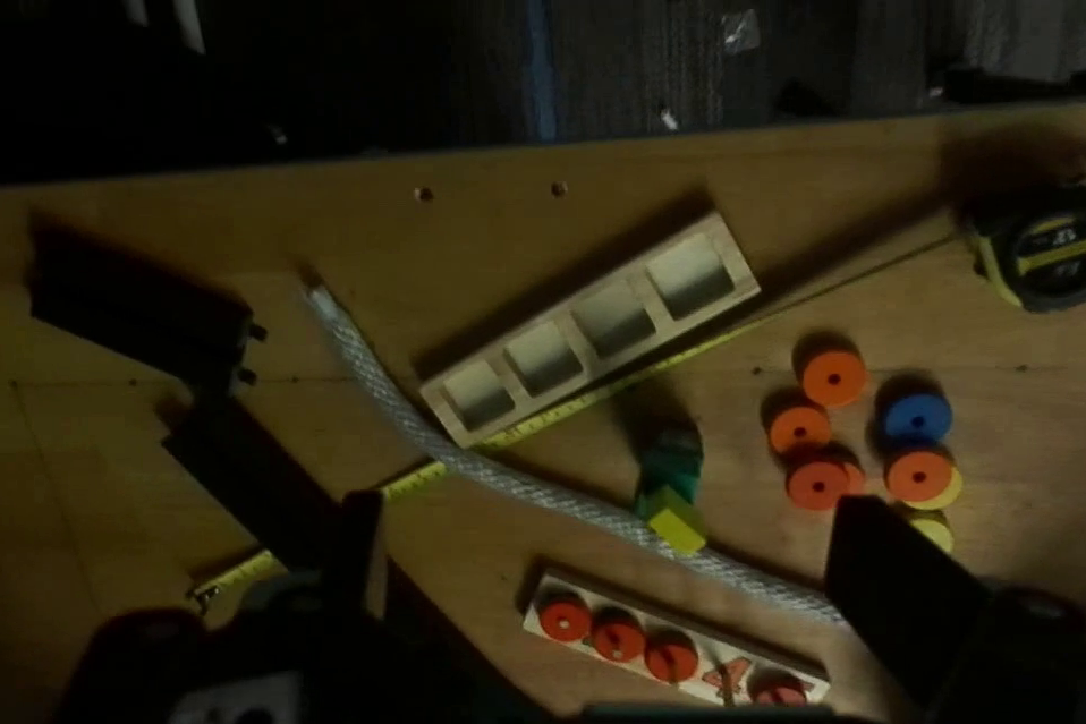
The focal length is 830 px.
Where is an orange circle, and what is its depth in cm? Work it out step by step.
Pixel: (831, 377)
Edge pixels: (834, 350), (834, 406)
Size in pixels = 406 − 350 = 56 px
Real size ≈ 3.4 cm
Distance from the camera = focal length × real size / size in pixels = 830 × 3.4 / 56 = 50.4 cm
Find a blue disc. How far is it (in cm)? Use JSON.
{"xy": [917, 417], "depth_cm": 49.8}
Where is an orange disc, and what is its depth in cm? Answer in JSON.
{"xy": [816, 485], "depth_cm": 51.9}
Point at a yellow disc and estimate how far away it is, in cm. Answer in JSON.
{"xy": [947, 496], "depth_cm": 51.0}
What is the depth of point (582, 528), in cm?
58.7
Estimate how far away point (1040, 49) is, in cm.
116.2
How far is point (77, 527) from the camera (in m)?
0.692
